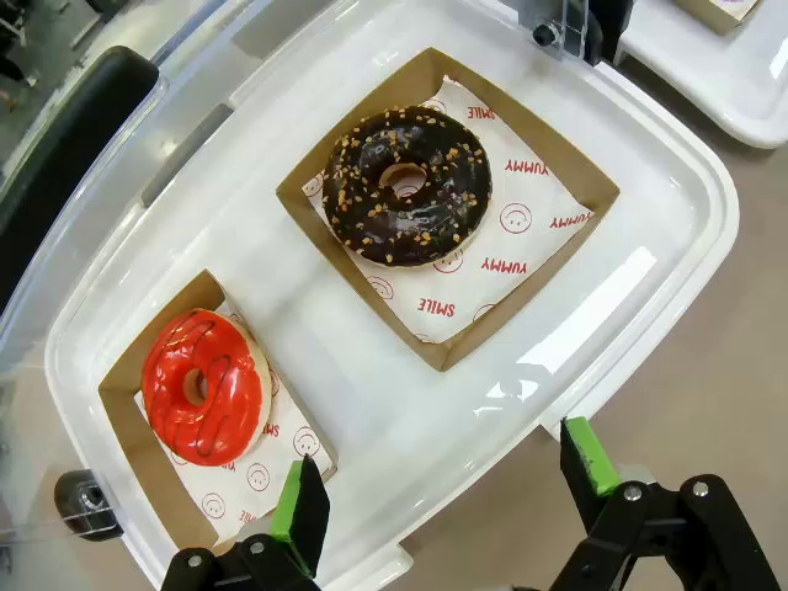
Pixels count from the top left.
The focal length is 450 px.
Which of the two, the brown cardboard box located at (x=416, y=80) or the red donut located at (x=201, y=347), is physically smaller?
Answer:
red donut
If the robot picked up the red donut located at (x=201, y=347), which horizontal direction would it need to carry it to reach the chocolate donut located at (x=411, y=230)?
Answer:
right
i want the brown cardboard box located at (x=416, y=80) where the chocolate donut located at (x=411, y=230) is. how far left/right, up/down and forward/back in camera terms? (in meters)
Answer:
left by 0.005, down by 0.097, back by 0.024
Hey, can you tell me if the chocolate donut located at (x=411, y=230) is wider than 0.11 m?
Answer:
No
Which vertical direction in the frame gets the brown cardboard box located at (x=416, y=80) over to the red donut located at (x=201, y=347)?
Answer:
down
